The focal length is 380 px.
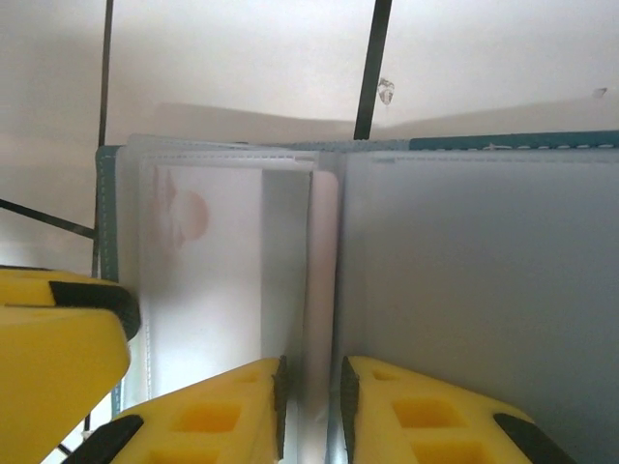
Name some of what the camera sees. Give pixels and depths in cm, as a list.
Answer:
- thin pale pink-white plastic card [324, 279]: 8.5 cm

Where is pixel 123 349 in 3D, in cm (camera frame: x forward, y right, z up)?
(8.6, -4.2, -2.6)

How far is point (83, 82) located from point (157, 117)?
0.140 ft

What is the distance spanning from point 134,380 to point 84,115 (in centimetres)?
9.7

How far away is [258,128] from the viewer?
104 mm

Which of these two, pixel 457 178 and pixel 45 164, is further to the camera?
pixel 45 164

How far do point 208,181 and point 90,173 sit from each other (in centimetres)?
7.3

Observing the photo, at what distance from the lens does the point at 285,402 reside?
90mm

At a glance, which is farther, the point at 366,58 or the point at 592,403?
the point at 366,58

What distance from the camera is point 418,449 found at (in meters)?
0.056

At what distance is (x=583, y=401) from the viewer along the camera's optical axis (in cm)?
6.5

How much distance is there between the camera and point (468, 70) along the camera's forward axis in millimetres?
78

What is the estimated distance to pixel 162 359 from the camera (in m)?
0.111

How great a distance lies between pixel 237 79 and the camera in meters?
0.106

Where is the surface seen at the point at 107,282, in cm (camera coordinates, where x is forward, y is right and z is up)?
(11.4, -6.0, -1.4)

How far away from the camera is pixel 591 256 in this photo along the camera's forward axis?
0.063m

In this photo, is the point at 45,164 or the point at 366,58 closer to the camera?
the point at 366,58

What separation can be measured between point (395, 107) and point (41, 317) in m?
0.086
